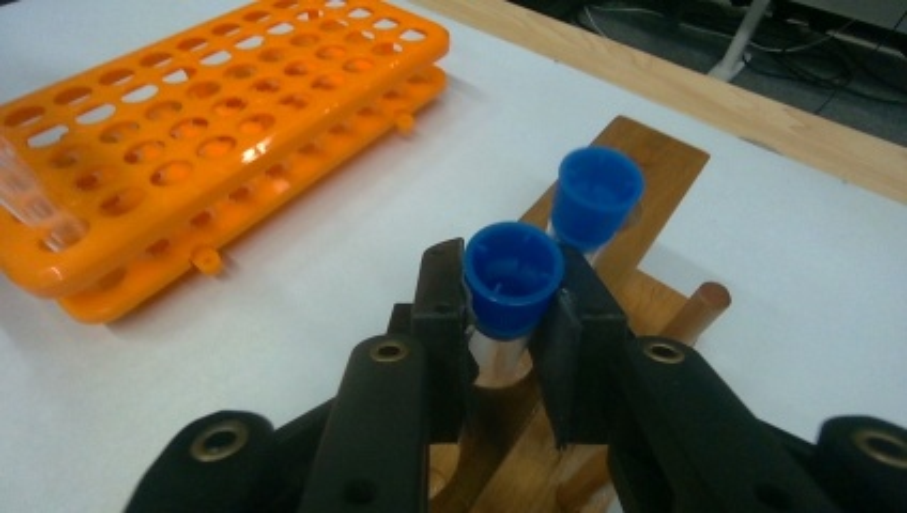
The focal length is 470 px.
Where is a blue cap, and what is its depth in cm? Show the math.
Position in the image: (512, 259)
Edges: (514, 223), (514, 336)
Apparent span = 336 - 223 = 113 px
Physical span ~ 2.0 cm
Distance from the camera = focal length * physical span / apparent span = 470 * 2.0 / 113 = 8.3 cm
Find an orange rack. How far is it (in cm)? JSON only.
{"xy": [172, 144], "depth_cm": 21.1}
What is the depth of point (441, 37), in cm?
27.4
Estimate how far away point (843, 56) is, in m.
1.57
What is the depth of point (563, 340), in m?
0.08
